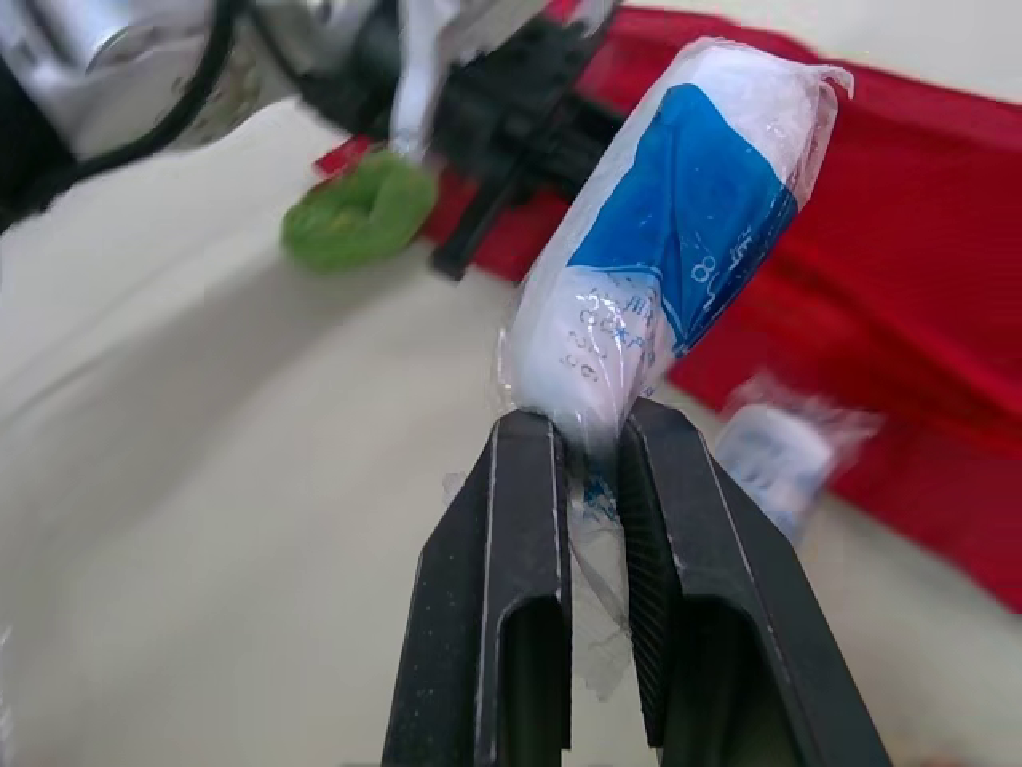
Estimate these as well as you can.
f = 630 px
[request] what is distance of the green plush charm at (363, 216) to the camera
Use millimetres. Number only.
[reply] 268
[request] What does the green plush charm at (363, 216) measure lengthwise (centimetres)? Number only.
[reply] 6.7
